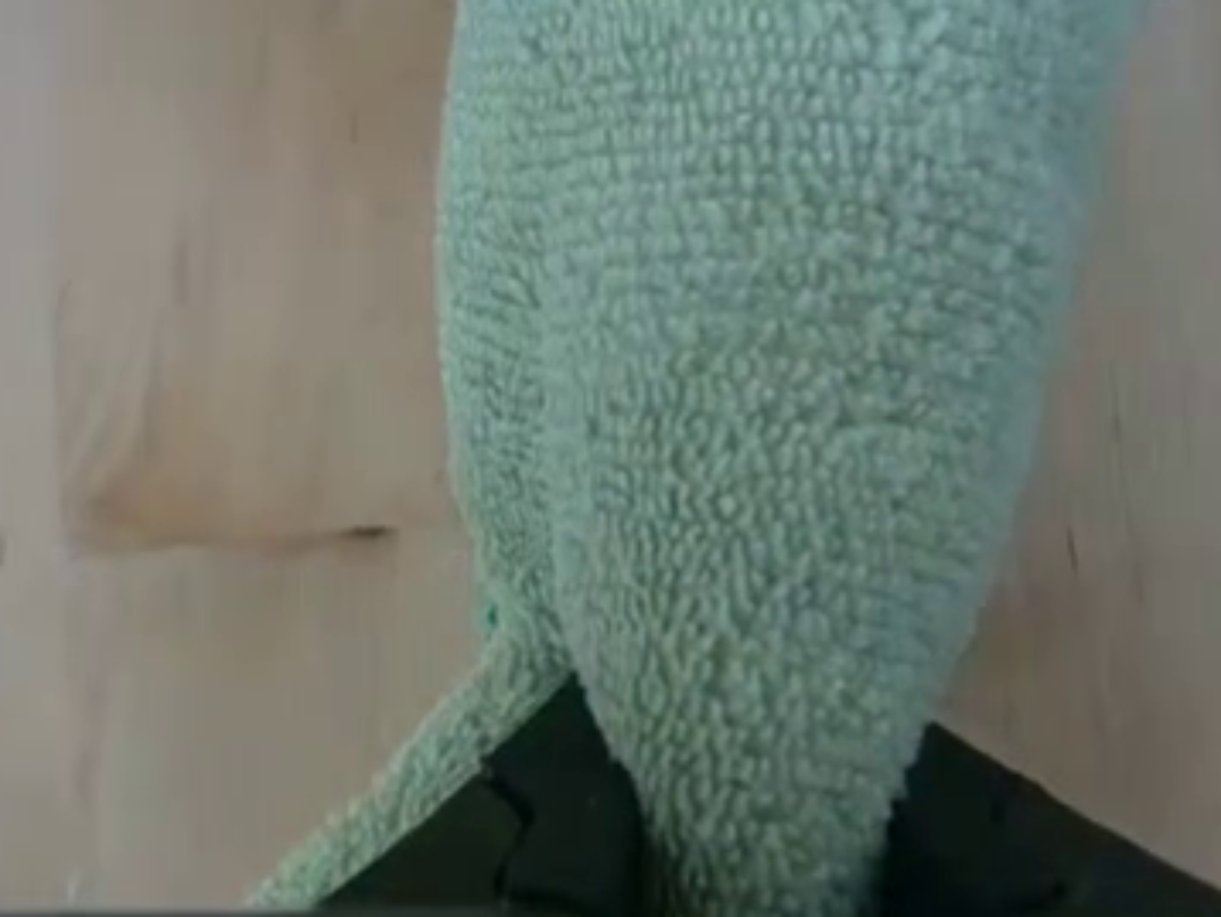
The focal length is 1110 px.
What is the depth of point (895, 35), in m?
0.087
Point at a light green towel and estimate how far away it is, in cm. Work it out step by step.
Location: (789, 56)
Endpoints: (443, 362), (1012, 506)
Span in the image = sqrt((1012 - 443)^2 + (506 - 362)^2) = 587 px
Real span: about 5.0 cm
Distance from the camera = focal length * real span / span in the image = 1110 * 5.0 / 587 = 9.5 cm
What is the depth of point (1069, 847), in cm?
6.5
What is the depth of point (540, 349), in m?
0.094
